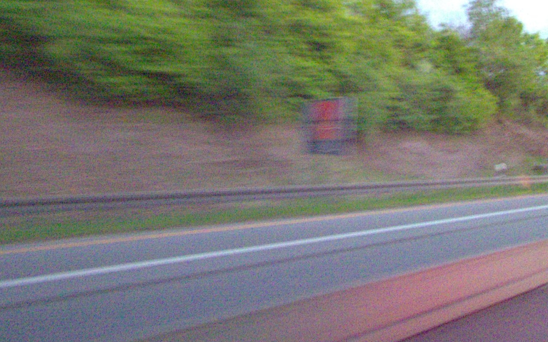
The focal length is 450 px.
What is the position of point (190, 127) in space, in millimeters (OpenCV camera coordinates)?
(-3198, -1630, 18145)

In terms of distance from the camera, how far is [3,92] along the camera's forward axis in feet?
52.7

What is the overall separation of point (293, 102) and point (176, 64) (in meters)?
7.30

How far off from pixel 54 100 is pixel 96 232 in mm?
9067

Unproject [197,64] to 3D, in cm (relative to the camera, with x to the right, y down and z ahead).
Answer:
(-286, -392, 1765)

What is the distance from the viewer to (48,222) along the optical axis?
1088 cm

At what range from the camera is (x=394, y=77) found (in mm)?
26360

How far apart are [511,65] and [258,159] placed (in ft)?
89.9

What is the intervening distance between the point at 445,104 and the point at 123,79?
1935cm

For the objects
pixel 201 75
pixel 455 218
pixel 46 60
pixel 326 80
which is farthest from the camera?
pixel 326 80

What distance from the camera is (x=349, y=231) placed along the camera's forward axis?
926cm

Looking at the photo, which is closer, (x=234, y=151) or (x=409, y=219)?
(x=409, y=219)

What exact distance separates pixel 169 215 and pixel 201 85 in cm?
770

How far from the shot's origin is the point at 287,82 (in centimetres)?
2148

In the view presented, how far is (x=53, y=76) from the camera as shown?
17.4m

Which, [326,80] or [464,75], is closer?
[326,80]

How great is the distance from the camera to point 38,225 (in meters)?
11.2

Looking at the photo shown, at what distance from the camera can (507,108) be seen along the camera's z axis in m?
38.7

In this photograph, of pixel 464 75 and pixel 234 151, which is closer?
pixel 234 151

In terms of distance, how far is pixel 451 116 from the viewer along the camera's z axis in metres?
27.8

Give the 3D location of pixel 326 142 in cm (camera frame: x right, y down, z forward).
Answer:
(187, -96, 1572)

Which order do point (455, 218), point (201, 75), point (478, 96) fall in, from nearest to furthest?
1. point (455, 218)
2. point (201, 75)
3. point (478, 96)

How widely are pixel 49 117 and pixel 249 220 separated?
8.60m
